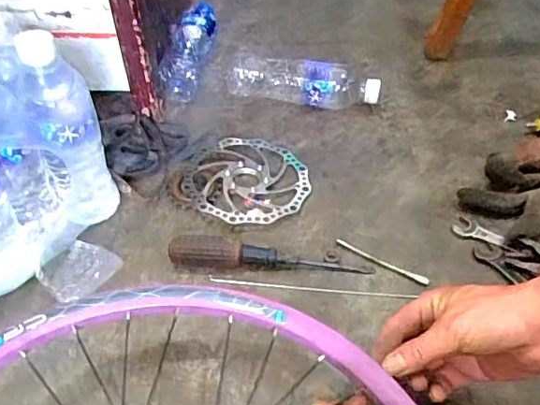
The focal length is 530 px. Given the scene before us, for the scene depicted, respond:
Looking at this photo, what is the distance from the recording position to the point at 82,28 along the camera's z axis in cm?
69.4

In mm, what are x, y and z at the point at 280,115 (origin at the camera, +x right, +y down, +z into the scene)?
(14, -121, 741)

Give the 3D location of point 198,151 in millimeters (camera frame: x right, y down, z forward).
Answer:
(-91, -65, 682)

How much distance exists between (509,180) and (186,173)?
0.389 meters

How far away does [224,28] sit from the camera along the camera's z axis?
3.018ft

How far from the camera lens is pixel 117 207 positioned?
615 millimetres

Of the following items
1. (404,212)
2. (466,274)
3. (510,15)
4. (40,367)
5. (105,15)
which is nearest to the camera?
(40,367)

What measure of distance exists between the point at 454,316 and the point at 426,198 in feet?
0.840

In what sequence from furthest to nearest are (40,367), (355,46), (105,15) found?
(355,46)
(105,15)
(40,367)

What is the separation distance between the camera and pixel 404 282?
0.548 meters

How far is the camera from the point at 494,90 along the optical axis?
80.0 cm

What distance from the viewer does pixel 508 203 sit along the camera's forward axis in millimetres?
603

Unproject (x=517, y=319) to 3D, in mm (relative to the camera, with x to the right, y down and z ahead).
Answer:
(181, 86, 386)

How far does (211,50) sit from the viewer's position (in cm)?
84.5

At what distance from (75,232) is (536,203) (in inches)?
20.09

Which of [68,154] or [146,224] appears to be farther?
[146,224]

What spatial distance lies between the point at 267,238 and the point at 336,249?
0.077 m

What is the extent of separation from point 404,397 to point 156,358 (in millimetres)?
229

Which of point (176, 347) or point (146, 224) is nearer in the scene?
point (176, 347)

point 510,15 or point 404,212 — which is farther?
point 510,15

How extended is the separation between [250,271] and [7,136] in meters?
0.264

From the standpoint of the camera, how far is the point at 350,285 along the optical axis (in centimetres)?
54.6

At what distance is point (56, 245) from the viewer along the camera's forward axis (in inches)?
22.44
